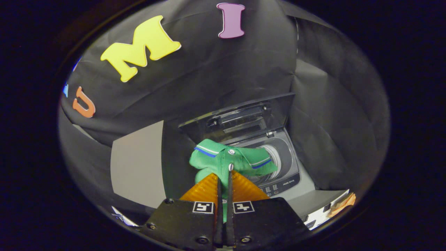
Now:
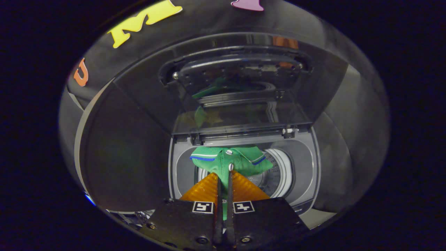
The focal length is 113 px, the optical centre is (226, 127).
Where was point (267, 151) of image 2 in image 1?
[261, 147]
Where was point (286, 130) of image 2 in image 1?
[268, 133]
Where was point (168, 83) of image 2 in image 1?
[209, 125]
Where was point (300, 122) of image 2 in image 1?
[276, 127]
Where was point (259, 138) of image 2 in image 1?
[254, 140]
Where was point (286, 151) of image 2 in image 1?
[272, 144]
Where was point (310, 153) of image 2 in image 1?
[286, 143]
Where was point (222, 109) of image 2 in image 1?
[234, 131]
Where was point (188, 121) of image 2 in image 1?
[216, 139]
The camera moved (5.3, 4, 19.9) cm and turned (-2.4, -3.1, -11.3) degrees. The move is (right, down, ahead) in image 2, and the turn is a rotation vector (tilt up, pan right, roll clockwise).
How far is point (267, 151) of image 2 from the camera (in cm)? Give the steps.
In image 1: (261, 147)
Lens distortion: too large to triangulate
Estimated depth ≈ 31.0 cm
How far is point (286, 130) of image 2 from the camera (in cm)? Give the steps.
In image 1: (268, 133)
Lens distortion: too large to triangulate
Estimated depth ≈ 23.6 cm
